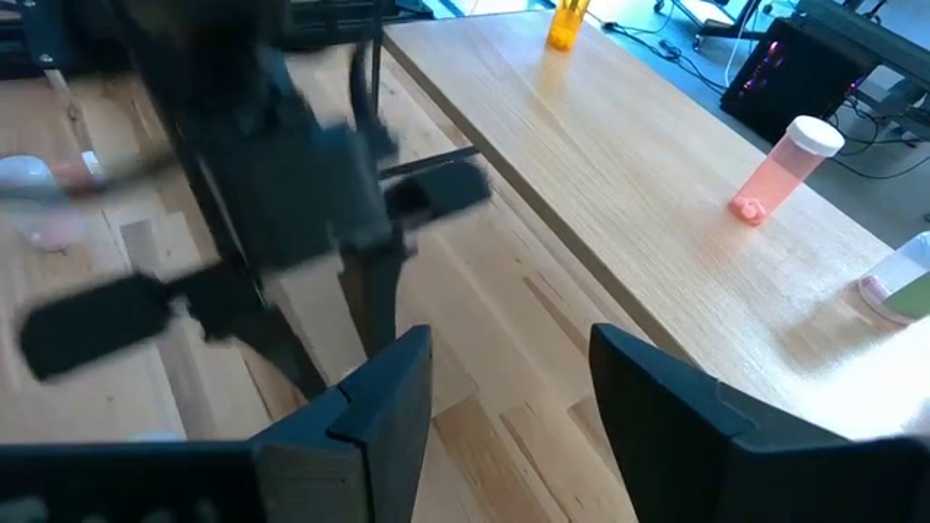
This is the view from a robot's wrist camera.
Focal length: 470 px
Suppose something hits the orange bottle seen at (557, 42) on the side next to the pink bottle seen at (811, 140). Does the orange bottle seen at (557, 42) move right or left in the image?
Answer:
Left.
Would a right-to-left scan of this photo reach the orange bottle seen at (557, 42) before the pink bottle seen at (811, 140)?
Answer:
No.
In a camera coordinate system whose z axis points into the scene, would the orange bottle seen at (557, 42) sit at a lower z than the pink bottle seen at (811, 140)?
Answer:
No.
